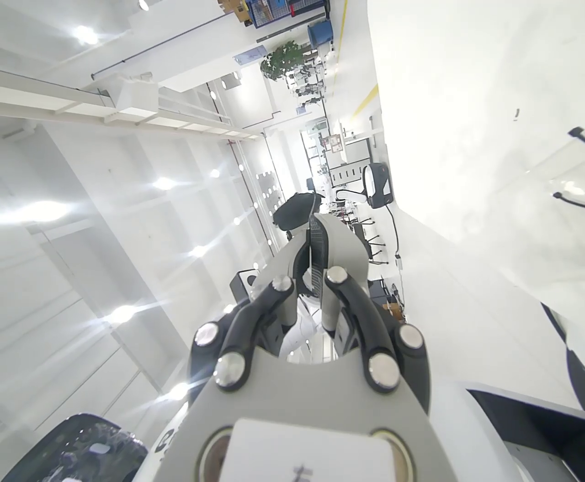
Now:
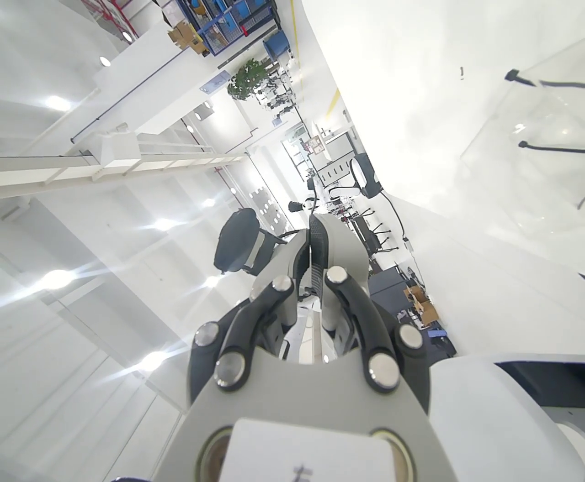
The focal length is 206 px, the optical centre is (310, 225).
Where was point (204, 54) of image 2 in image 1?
[247, 23]
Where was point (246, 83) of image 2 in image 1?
[280, 64]
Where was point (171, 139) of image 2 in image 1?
[192, 100]
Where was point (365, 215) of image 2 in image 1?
[364, 224]
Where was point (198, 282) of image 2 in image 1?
[186, 249]
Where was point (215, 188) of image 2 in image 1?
[223, 160]
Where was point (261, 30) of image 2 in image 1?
[308, 14]
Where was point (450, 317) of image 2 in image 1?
hidden
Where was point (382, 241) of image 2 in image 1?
[374, 252]
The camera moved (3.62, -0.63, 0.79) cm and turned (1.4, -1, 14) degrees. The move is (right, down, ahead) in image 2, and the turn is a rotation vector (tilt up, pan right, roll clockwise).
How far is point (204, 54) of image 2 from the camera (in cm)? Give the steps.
Same point in image 1: (247, 23)
Lens distortion: small
Corrected for the turn = (247, 23) rotated by (-1.4, 1, -14) degrees = (207, 54)
Disparity in x = 207 - 204 = 3 px, too small to triangulate
Estimated depth ≈ 382.8 cm
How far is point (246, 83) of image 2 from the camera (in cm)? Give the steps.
Same point in image 1: (280, 64)
Lens distortion: small
Corrected for the turn = (280, 64) rotated by (-1.4, 1, -14) degrees = (248, 84)
Disparity in x = 248 - 246 = 2 px, too small to triangulate
Estimated depth ≈ 452.2 cm
